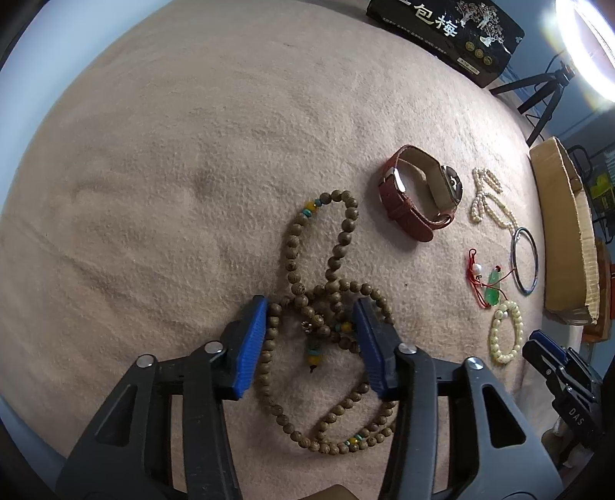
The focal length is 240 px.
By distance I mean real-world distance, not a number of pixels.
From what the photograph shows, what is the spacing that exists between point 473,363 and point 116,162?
218 millimetres

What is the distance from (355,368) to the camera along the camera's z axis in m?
0.118

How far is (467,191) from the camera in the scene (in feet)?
0.546

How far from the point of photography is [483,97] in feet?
0.791

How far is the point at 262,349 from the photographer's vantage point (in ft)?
0.360

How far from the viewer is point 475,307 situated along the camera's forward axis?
142 mm

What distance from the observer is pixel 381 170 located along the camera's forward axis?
0.490ft

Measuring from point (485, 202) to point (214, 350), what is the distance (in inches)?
8.84

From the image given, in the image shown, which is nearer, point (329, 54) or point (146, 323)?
point (146, 323)

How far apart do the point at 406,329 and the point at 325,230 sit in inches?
3.06

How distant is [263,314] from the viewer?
0.106m

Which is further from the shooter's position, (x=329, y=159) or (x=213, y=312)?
(x=329, y=159)

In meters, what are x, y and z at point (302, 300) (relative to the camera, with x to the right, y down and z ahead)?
(-0.003, 0.029, 0.116)

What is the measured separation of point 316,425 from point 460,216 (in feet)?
0.581

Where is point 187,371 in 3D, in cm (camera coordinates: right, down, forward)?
(-4.0, 4.3, 6.3)

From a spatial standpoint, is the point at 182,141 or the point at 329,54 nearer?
the point at 182,141

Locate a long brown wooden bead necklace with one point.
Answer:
(289,265)

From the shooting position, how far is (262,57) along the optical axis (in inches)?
6.15
